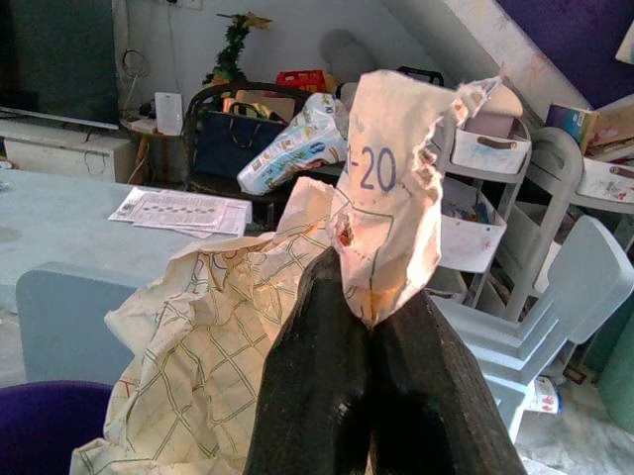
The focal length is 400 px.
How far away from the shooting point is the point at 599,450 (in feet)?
3.770

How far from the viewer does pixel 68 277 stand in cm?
46.7

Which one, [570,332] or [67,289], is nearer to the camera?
[67,289]

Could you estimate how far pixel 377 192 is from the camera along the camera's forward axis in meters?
0.067

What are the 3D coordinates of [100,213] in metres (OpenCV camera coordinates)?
(-0.524, -0.052, 0.970)

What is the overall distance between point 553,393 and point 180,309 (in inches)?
54.54

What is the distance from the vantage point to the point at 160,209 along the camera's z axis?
102.8 cm

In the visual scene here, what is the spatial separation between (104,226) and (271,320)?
937 mm

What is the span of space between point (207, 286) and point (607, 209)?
4.134 ft

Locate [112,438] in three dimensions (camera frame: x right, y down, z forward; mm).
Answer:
(-51, 52, 101)

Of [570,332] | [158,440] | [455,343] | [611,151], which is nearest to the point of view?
[455,343]

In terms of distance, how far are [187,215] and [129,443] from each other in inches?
37.93

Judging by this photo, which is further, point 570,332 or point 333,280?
point 570,332

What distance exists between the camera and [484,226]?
1.144 m

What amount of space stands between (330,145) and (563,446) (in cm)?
112.7

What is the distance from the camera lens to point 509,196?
3.987ft

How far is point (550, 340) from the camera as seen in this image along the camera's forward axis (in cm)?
93.2

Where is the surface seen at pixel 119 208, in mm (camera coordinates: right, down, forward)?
(-495, -66, 1005)

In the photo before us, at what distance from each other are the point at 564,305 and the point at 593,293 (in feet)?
0.351

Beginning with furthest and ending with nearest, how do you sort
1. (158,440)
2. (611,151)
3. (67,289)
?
(611,151) → (67,289) → (158,440)

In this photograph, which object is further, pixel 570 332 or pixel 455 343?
pixel 570 332

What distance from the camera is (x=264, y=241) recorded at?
0.419 ft

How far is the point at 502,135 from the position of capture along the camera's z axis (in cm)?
118.4
